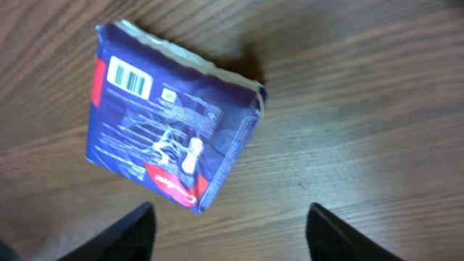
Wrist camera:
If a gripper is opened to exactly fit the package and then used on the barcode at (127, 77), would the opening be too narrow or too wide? too wide
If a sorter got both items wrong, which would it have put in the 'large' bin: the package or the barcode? the barcode
